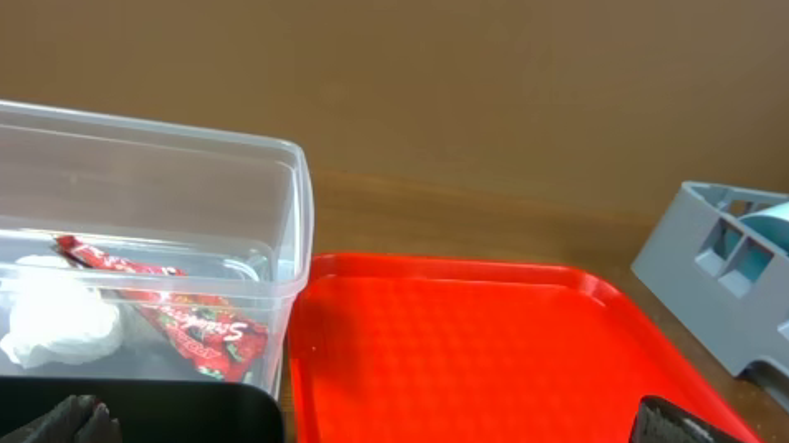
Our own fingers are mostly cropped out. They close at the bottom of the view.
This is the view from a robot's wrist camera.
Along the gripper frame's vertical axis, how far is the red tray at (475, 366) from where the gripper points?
Down by 17.5 cm.
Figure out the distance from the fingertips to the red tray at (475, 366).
Roughly 29.5 cm.
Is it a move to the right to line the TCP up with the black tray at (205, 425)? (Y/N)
N.
